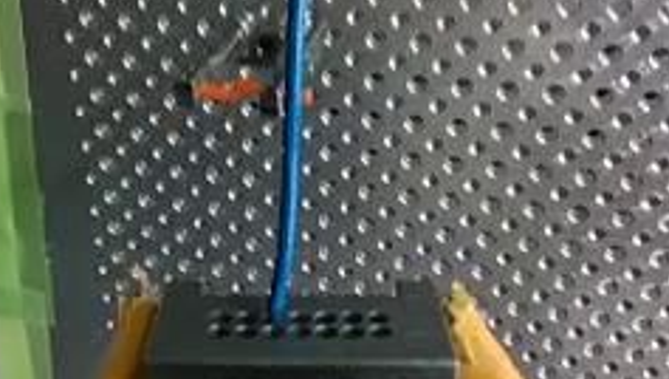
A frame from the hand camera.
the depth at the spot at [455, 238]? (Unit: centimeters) 43.1 centimeters
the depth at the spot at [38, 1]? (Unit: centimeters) 40.9 centimeters
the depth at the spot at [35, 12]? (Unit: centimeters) 41.2 centimeters
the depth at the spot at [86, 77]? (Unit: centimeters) 42.4 centimeters
